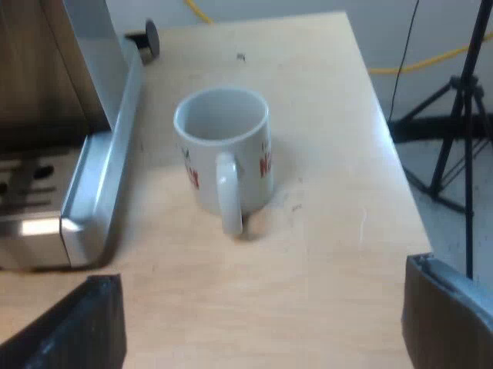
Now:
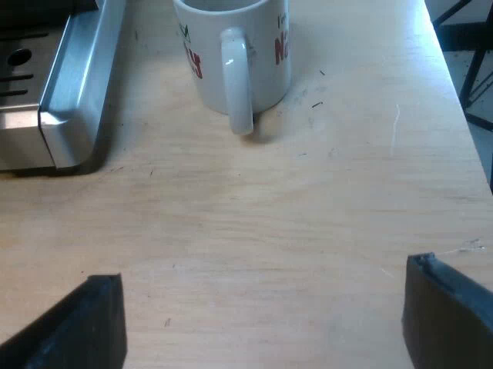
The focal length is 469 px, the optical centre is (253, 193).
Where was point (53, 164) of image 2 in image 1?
[69, 263]
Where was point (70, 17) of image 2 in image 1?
[87, 137]
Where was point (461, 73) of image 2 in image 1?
[432, 160]
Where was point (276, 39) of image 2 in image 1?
[261, 159]
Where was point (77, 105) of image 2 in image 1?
[93, 213]
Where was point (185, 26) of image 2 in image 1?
[186, 149]
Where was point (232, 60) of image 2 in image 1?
[225, 178]
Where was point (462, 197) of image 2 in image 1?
hidden
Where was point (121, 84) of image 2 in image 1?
[128, 189]
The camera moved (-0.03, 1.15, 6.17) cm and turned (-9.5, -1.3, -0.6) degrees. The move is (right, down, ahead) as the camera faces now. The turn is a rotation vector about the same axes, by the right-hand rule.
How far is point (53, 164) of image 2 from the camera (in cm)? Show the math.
In image 1: (69, 263)
Lens distortion: small
With the camera's turn undone = (69, 263) rotated by (9.5, 1.3, 0.6) degrees = (83, 183)
Parallax in x = 83 - 53 = 30 px
Pixels from centre = 83 - 253 = -170 px
Depth = (focal length * move right - pixels from centre * move ahead) / parallax = (469 * (-0.03) - (-170) * 6.17) / 30 = (-14.07 - (-1048.9)) / 30 = 1034.83 / 30 = 34.5 cm
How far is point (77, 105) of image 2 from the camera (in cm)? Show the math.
In image 1: (93, 213)
Lens distortion: small
With the camera's turn undone = (93, 213) rotated by (9.5, 1.3, 0.6) degrees = (104, 133)
Parallax in y = 133 - 105 = 28 px
Pixels from centre = 133 - 193 = -60 px
Depth = (focal length * move down - pixels from centre * move ahead) / parallax = (469 * 1.15 - (-60) * 6.17) / 28 = (539.35 - (-370.2)) / 28 = 909.55 / 28 = 32.5 cm
